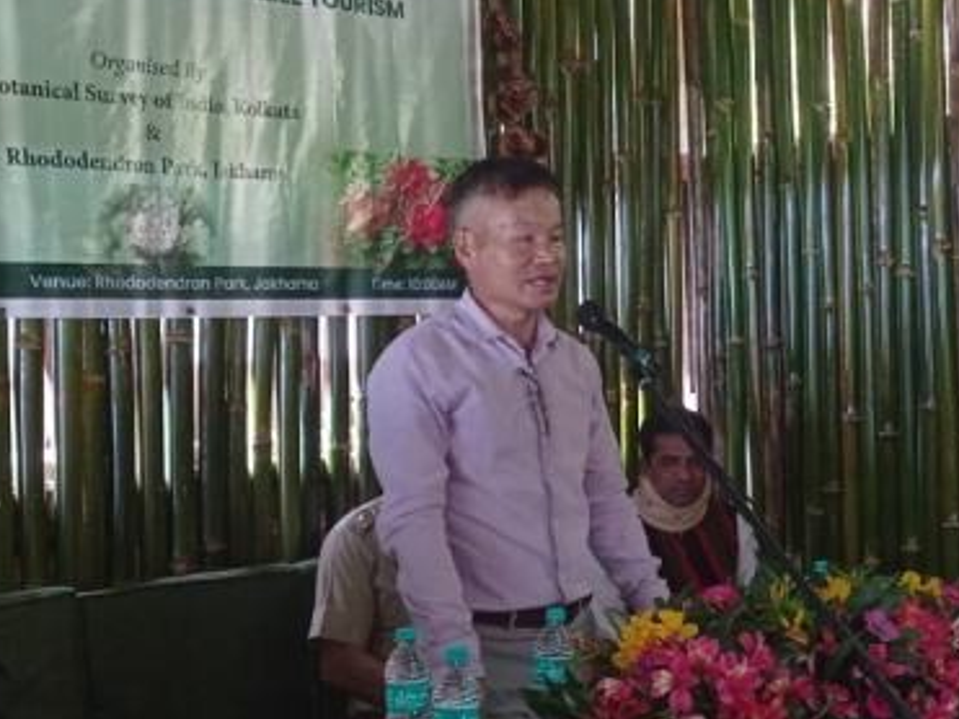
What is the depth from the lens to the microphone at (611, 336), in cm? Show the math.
Edges: (579, 305), (652, 378)
Physical size across the line of sight ≈ 16.2 cm
Size in pixels = √((652 - 579)² + (378 - 305)²) = 103 px
Focal length ≈ 1650 px
Depth = focal length × physical size / size in pixels = 1650 × 16.2 / 103 = 259.5 cm
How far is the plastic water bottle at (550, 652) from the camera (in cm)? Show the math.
Edges: (558, 604), (549, 689)
Physical size across the line of sight ≈ 15.0 cm
Size in pixels = √((558 - 549)² + (689 - 604)²) = 85 px
Depth = focal length × physical size / size in pixels = 1650 × 15.0 / 85 = 291.2 cm
